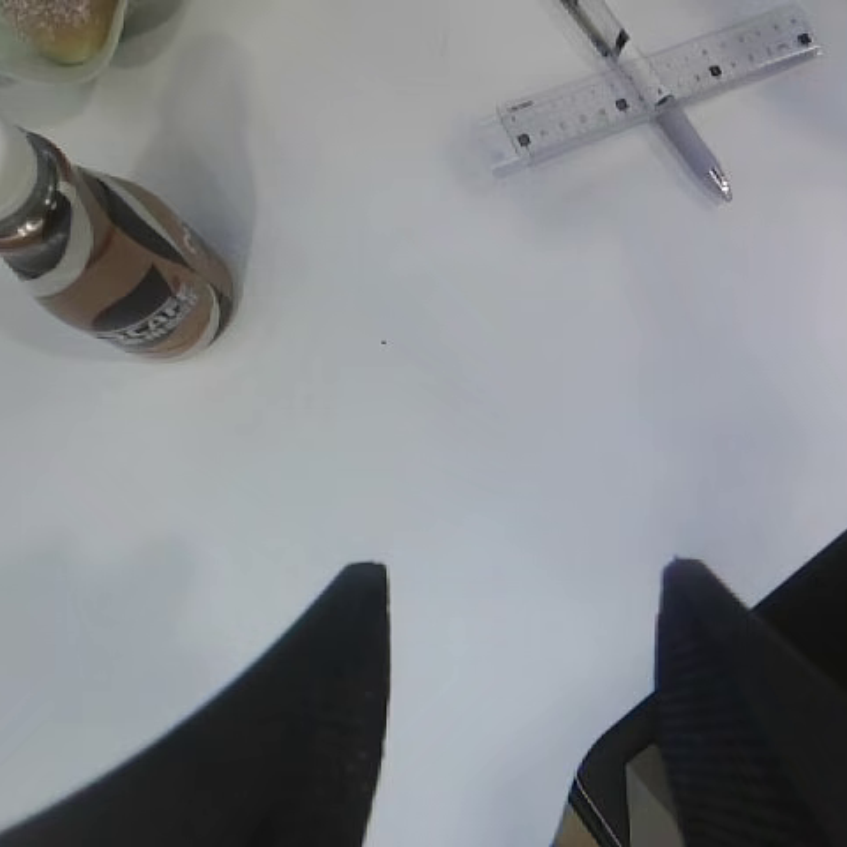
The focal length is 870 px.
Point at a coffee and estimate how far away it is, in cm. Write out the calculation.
Pixel: (103, 265)
Endpoints: (37, 302), (105, 173)
Apparent size = sqrt((105 - 37)^2 + (302 - 173)^2) = 146 px
Physical size: about 4.9 cm
Depth = focal length * physical size / apparent size = 870 * 4.9 / 146 = 29.2 cm
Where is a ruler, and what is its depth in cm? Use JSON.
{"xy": [715, 64], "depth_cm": 41.5}
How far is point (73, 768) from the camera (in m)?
0.363
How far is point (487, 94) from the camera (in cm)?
41.1
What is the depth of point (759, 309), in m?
0.398
